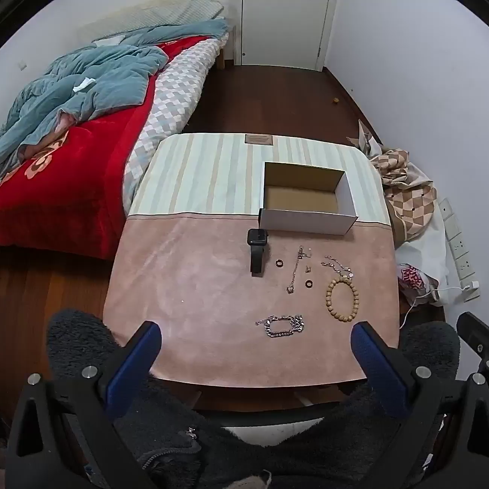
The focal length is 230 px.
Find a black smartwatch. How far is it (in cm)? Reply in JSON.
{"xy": [257, 236], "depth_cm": 39.3}
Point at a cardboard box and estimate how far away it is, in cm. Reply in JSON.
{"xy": [304, 199], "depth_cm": 48.7}
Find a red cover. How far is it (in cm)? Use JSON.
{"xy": [61, 201], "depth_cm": 45.7}
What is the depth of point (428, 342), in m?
0.309
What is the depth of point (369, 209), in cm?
48.9
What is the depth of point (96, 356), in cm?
29.2
